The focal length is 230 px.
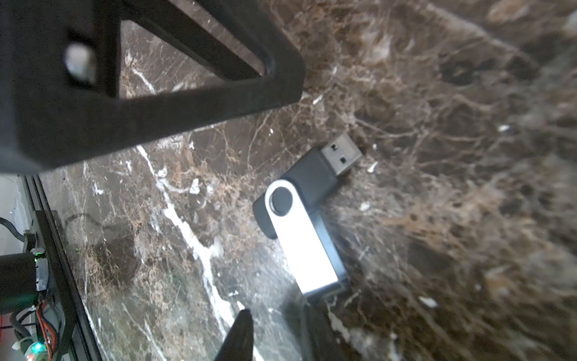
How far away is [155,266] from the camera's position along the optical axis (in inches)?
6.43

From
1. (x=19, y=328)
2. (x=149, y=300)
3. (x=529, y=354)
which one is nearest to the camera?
(x=529, y=354)

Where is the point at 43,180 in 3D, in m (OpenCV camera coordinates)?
(-0.384, 0.000, 0.347)

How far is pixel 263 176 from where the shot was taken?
0.381 ft

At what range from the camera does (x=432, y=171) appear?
0.079 metres

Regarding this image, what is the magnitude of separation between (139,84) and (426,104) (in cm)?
21.2

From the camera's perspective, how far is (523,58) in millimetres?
70

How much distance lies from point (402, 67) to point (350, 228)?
0.058 meters

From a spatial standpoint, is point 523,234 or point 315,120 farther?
point 315,120

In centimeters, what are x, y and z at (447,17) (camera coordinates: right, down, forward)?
(5.2, -5.0, 8.1)

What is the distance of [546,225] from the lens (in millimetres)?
65

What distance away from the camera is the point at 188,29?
0.317 feet

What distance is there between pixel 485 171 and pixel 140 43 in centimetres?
24.8

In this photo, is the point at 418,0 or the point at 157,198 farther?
the point at 157,198

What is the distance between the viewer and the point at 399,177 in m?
0.084

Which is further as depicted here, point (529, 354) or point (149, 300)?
point (149, 300)

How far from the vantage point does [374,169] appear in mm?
89

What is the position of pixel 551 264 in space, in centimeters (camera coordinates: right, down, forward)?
(6.9, 2.1, 6.4)

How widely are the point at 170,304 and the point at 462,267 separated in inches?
6.40

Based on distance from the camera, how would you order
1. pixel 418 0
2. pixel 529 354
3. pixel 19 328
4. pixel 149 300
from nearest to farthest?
pixel 529 354 → pixel 418 0 → pixel 149 300 → pixel 19 328

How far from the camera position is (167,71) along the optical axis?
0.170m

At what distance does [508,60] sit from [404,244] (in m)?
0.059

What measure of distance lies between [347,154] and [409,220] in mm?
31
